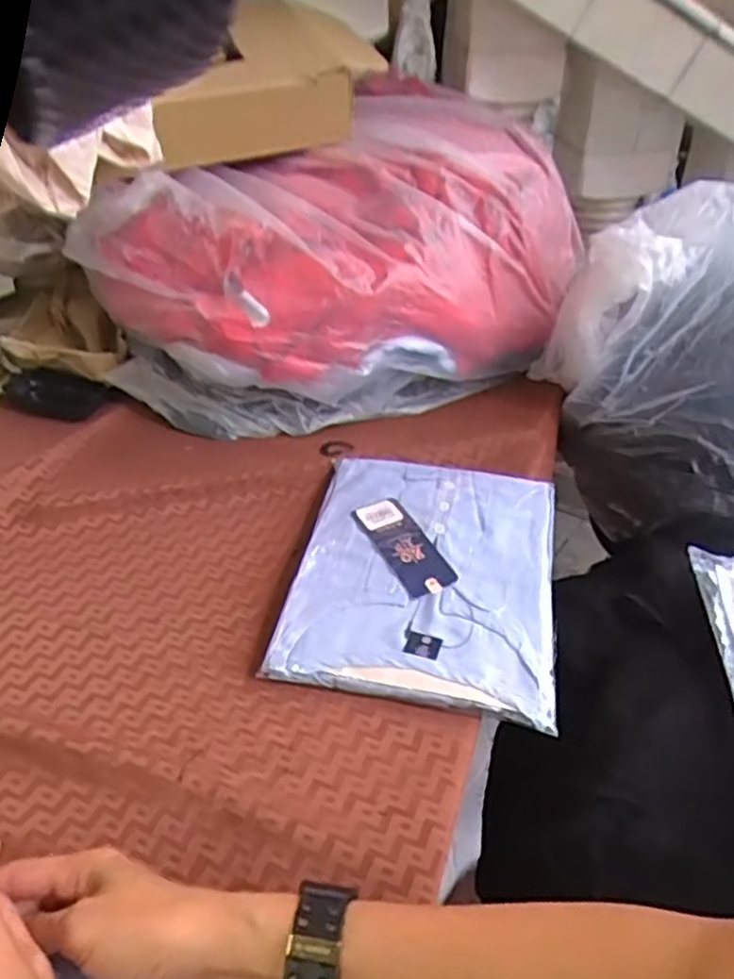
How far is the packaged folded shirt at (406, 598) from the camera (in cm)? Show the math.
Endpoints: (259, 668), (554, 668)
Actual size ~ 25.5 cm
Size in pixels = 554 - 259 = 295 px
Focal length ~ 710 px
Depth = focal length * actual size / size in pixels = 710 * 25.5 / 295 = 61.4 cm
